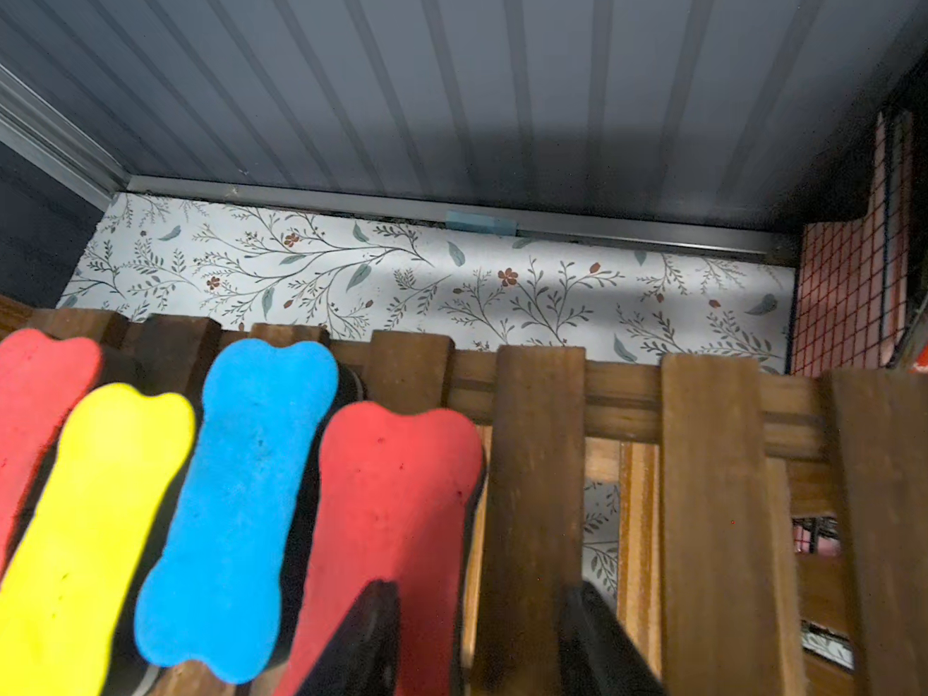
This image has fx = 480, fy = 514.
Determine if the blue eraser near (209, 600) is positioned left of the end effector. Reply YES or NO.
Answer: YES.
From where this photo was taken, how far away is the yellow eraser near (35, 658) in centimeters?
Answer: 10.8 centimetres.
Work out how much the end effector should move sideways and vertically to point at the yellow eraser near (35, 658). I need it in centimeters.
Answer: Left: 10.2 centimetres, down: 2.2 centimetres.
